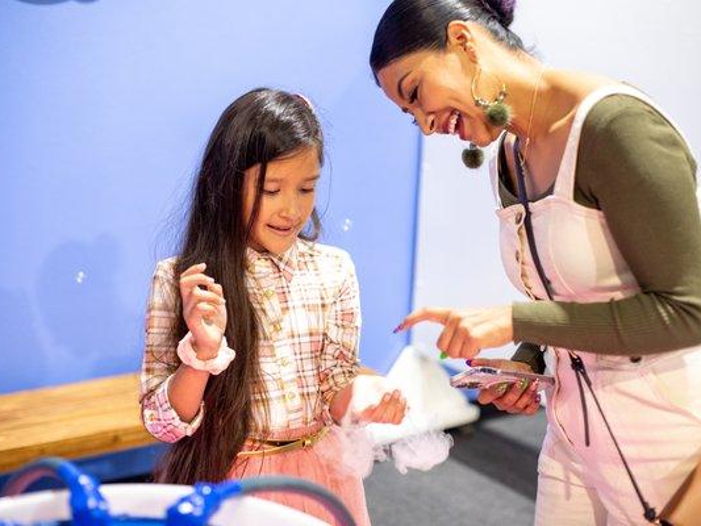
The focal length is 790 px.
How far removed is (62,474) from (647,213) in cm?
79

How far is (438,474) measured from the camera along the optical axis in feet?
10.6

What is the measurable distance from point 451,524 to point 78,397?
1376mm

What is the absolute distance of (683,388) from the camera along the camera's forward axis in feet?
3.93

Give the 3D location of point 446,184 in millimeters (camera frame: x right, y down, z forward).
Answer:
(431, -351, 3534)

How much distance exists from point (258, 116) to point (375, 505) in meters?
1.92

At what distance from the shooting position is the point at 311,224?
189 cm

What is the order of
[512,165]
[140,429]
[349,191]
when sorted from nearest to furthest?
1. [512,165]
2. [140,429]
3. [349,191]

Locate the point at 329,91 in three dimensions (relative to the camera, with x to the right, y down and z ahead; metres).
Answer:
(-0.09, -0.70, 3.20)

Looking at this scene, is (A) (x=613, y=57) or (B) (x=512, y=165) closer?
(B) (x=512, y=165)

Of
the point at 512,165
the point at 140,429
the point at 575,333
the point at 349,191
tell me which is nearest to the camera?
the point at 575,333

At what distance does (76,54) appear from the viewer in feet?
8.51

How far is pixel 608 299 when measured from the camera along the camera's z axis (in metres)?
1.21

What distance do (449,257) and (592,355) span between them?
2.33 metres

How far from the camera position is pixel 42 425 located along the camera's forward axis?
241cm

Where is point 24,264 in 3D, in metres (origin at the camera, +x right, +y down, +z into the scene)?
(-1.08, 0.01, 2.63)

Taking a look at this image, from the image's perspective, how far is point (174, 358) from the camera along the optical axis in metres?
1.40

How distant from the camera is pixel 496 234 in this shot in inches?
133

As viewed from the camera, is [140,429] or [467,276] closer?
[140,429]

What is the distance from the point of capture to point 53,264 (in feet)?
8.78

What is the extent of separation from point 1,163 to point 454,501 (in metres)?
2.00

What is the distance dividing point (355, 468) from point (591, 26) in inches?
83.0

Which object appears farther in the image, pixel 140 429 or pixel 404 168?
pixel 404 168
